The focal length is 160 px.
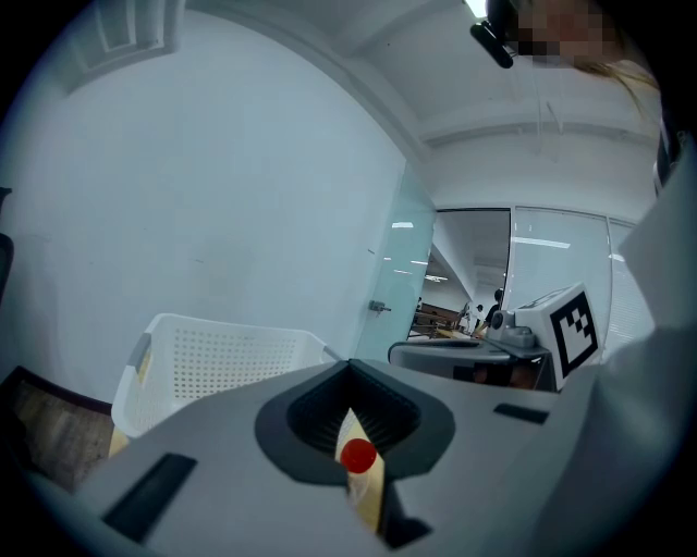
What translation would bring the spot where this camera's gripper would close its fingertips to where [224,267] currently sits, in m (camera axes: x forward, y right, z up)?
(0.549, -0.583, 0.110)

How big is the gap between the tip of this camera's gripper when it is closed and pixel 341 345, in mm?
1256

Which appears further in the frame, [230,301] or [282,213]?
[282,213]

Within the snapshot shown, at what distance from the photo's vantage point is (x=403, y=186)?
4.563 ft

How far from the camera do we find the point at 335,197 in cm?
99.9

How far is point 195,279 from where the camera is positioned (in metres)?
0.574

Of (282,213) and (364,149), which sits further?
(364,149)

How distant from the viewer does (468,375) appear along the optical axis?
95mm

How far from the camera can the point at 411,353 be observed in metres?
0.121

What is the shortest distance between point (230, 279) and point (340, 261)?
680mm

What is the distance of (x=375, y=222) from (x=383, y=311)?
80.2 cm

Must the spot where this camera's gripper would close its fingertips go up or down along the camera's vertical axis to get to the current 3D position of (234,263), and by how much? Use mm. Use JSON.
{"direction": "up", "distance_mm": 127}

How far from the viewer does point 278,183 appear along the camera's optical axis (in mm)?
747

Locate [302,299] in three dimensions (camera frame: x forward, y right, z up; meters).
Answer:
(0.972, -0.282, -0.125)

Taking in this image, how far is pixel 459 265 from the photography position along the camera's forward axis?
371.4cm

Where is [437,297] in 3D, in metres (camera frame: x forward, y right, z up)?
(4.774, 2.780, -0.577)

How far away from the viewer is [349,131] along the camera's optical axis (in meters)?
0.945

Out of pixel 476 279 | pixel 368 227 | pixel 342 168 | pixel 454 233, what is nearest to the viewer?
pixel 342 168

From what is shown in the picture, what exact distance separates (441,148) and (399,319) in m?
2.621

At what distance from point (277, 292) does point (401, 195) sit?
4.384 feet

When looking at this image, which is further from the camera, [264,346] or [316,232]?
[316,232]

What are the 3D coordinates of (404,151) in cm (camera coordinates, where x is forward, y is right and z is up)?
(177.6, 73.4, 167.9)

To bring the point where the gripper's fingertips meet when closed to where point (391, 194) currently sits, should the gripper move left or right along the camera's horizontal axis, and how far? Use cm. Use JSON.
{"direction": "right", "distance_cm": 38.1}

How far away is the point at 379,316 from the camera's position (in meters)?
1.456

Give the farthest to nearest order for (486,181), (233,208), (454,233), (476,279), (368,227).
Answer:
(476,279) > (454,233) > (486,181) > (368,227) > (233,208)

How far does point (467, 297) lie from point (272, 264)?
214.22 inches

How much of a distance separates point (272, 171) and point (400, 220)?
113.3 cm
